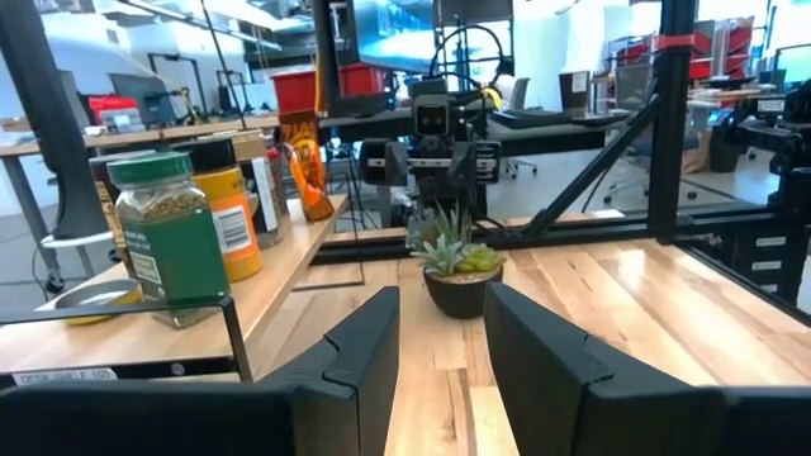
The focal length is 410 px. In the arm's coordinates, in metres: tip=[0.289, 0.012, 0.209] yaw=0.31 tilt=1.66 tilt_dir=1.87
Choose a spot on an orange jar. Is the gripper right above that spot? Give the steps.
Orange jar: at (227, 218)
Where the gripper would land: below the picture
Error right in the picture ≈ -0.151 m
Error up in the picture ≈ 0.204 m
Picture right, in the arm's axes = (cos(yaw), sin(yaw)) = (cos(0.31), sin(0.31)) = (0.952, 0.305)
Picture up, in the arm's axes = (-sin(yaw), cos(yaw)) = (-0.305, 0.952)
Move = error right × picture right + error up × picture up = -0.151 × (0.952, 0.305) + 0.204 × (-0.305, 0.952) = (-0.206, 0.148) m
Goal = tip + move = (0.289, 0.012) + (-0.206, 0.148) = (0.083, 0.160) m
Length of the move = √((-0.206)² + 0.148²) = 0.254 m
Lined up (within 0.02 m)? 0.254 ≥ 0.02, so no
